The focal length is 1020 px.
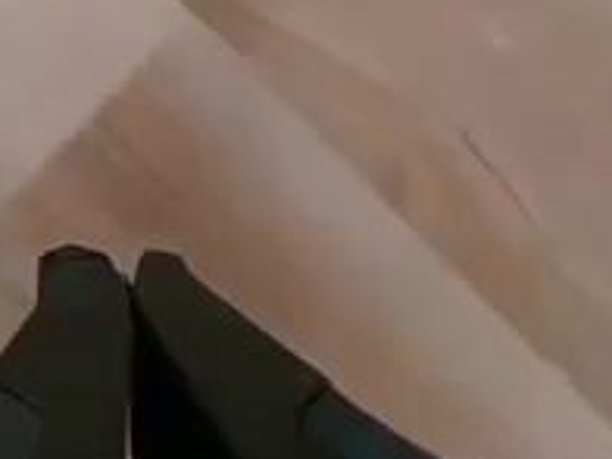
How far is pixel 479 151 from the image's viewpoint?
13.6 cm

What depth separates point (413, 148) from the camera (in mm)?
135

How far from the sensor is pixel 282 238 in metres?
0.133

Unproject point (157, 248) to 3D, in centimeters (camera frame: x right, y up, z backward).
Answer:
(-1.9, -0.2, -13.1)

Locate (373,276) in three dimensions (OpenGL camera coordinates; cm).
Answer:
(0.8, -0.6, -13.6)

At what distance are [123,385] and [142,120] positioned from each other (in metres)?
0.060

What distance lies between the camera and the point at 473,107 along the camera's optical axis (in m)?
0.135

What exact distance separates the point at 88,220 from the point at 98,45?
2.3cm

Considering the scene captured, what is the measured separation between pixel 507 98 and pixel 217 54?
3.7 cm

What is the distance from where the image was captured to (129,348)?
0.083m

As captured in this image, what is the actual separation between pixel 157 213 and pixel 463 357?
43mm

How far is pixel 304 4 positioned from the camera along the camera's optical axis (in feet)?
0.427

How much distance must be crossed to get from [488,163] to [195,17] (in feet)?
0.135

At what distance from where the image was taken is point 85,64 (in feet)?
0.414

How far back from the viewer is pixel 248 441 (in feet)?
0.229

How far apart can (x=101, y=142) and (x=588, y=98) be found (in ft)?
0.200

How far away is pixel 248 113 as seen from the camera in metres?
0.131

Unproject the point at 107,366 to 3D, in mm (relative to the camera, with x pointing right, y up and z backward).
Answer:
(-15, -11, -77)
